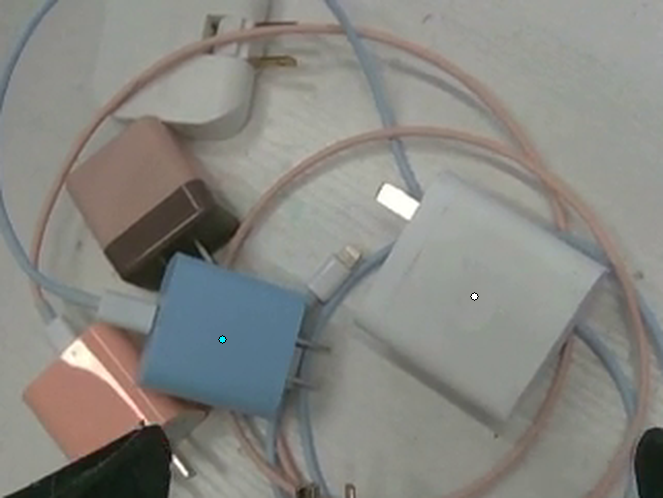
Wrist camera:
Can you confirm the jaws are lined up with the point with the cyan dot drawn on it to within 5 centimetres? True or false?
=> False.
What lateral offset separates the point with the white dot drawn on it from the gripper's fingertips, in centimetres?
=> Right 2.0 centimetres.
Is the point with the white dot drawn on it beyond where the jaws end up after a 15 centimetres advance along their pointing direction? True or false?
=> False.
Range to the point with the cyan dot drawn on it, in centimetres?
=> 24.2 centimetres.
